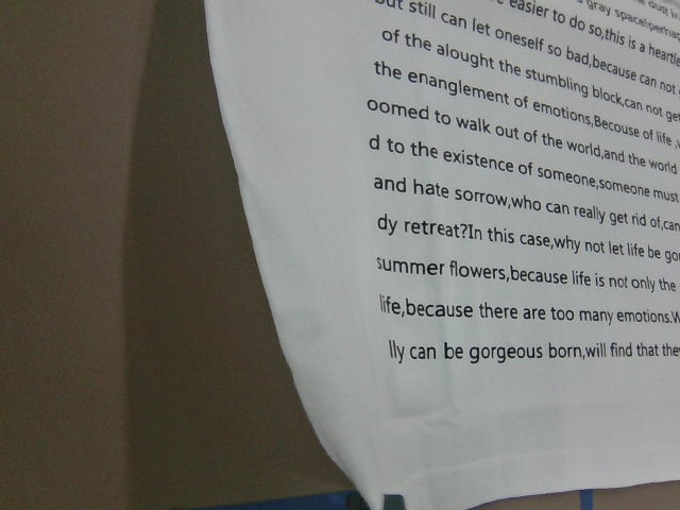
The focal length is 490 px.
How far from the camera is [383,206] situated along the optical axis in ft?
0.85

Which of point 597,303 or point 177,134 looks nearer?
point 177,134

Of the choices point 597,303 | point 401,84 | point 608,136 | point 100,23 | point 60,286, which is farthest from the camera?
point 608,136

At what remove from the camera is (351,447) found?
229mm

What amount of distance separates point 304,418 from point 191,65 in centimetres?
17.7

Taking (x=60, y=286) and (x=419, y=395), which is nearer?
(x=60, y=286)

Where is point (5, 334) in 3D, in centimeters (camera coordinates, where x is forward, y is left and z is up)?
(19.3, 13.2, -3.0)

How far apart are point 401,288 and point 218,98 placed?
131 millimetres

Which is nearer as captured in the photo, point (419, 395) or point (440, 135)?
point (419, 395)

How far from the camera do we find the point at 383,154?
26.4 cm

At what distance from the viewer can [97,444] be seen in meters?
0.20

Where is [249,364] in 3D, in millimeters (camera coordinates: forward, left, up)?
(227, 42, -49)

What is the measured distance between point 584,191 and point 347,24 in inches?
7.01

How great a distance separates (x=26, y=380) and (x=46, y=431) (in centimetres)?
2.2

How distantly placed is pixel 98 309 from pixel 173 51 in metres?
0.13

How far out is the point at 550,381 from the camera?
11.08 inches

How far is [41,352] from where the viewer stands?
0.20 meters

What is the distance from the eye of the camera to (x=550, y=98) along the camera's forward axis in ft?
1.03

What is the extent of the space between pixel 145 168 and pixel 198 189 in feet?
0.08

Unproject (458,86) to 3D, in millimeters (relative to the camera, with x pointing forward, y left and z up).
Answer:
(290, -69, 100)

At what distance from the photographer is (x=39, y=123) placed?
0.689 ft

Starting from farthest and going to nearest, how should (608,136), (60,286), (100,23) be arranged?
(608,136) → (100,23) → (60,286)

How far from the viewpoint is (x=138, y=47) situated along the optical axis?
0.759 ft
